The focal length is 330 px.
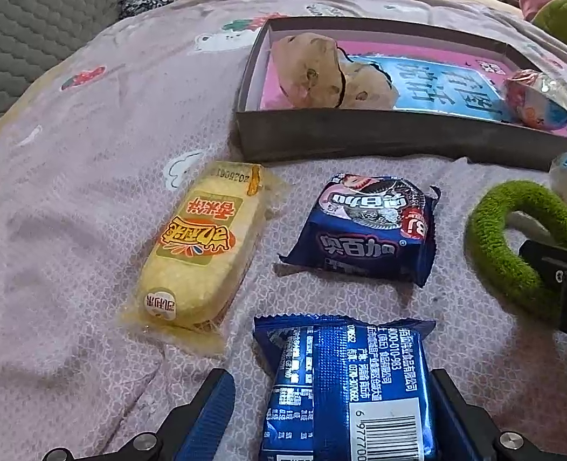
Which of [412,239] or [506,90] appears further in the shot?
[506,90]

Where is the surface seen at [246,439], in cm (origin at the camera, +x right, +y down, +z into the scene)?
(-1.5, 7.1, 9.8)

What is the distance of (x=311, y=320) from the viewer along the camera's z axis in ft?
0.401

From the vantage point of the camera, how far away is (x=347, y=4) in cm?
48.6

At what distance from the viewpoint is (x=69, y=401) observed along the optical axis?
0.337 feet

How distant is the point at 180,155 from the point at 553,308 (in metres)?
0.226

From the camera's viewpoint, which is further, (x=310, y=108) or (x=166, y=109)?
(x=166, y=109)

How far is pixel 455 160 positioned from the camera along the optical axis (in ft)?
0.646

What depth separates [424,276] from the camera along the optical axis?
130 mm

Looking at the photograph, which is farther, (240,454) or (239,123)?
(239,123)

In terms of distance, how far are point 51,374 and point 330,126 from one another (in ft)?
0.641

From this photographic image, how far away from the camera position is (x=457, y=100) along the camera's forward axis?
0.819ft

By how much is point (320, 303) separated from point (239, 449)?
66mm

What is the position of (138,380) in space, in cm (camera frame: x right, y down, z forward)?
(-5.8, 5.5, 11.1)

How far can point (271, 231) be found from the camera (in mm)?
165

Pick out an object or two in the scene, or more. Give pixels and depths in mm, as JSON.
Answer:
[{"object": "purple bedsheet", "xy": [68, 177], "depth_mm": 214}, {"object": "biscuit packet", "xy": [345, 414], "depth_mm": 85}, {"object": "yellow cake packet", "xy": [200, 263], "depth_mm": 128}, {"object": "Oreo packet", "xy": [370, 236], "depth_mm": 129}]

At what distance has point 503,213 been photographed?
0.456 feet

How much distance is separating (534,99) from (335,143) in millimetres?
173
